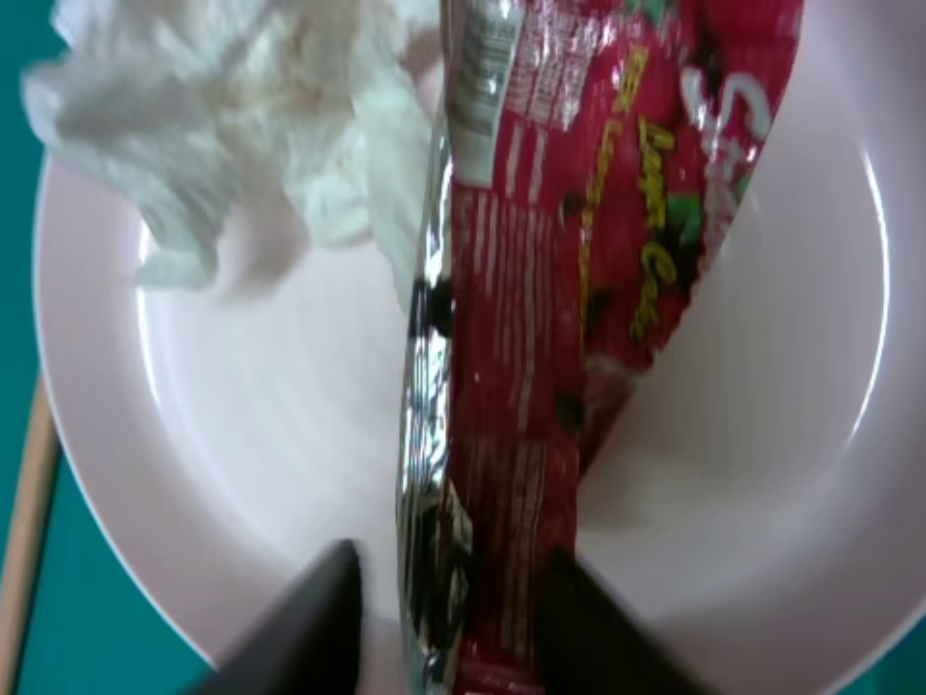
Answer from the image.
Operator: What horizontal-and-vertical displacement aligns the gripper with the round white plate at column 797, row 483?
Options: 6 cm to the left, 0 cm up | 6 cm to the right, 0 cm up
Robot: 6 cm to the right, 0 cm up
Operator: Could you estimate how far the teal tray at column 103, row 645 is from the camera?
Options: 17 cm | 61 cm | 32 cm
Robot: 17 cm
Operator: How much approach distance remains between the fingertips and the thin wooden chopstick at column 35, row 483?
Options: 6 cm | 3 cm
Robot: 6 cm
